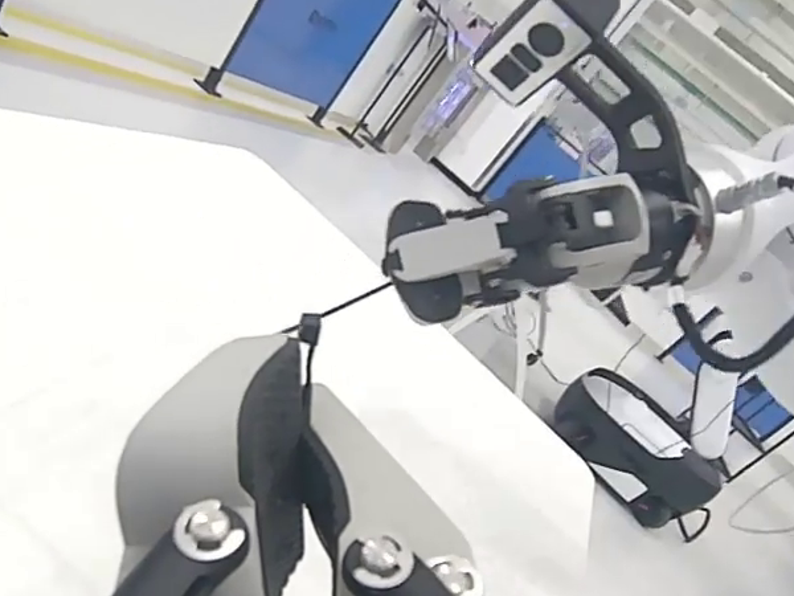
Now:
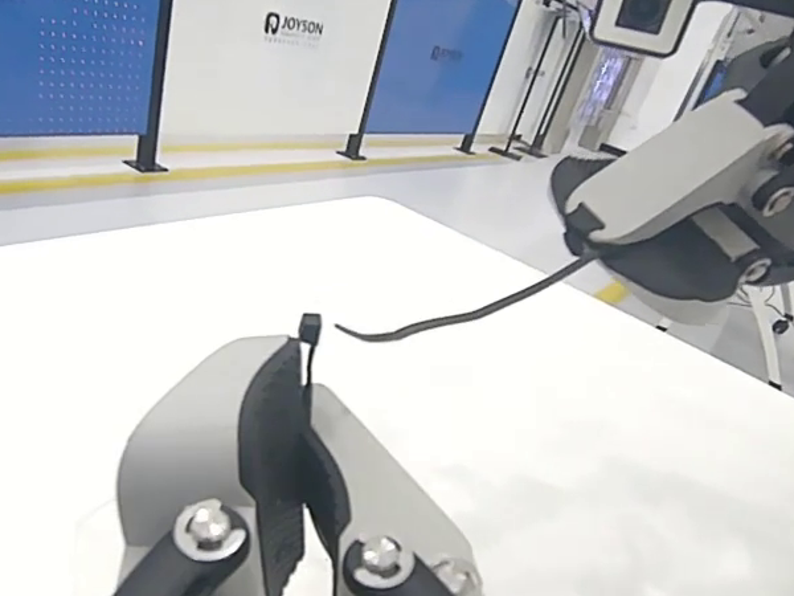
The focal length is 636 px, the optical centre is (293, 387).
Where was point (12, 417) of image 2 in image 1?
out of view
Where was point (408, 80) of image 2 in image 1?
[281, 32]
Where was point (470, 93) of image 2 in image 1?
[334, 67]
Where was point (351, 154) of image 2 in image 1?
[207, 87]
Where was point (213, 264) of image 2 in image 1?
[102, 183]
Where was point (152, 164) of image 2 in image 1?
out of view
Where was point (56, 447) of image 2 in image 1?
out of view
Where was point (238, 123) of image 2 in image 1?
[100, 15]
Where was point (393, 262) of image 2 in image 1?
[261, 228]
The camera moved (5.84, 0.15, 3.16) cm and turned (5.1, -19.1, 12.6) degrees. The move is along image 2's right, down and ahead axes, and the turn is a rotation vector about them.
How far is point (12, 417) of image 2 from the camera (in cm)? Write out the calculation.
Match in image 1: out of view, so can't triangulate
Depth ≈ 31.4 cm
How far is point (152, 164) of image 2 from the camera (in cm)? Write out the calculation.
Match in image 1: out of view, so can't triangulate
Depth ≈ 263.5 cm
